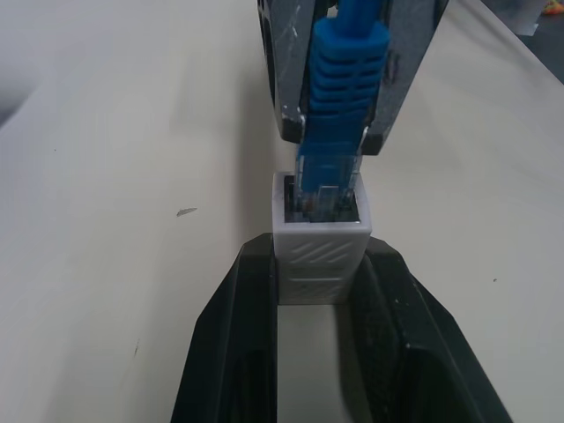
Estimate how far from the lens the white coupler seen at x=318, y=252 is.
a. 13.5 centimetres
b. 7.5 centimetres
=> b
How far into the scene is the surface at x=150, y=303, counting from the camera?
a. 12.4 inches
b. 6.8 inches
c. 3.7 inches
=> c
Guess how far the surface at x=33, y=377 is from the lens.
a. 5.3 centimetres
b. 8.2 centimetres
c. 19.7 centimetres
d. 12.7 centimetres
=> b
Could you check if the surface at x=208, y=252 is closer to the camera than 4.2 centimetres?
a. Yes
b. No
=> b
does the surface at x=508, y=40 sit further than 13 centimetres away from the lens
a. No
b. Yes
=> b
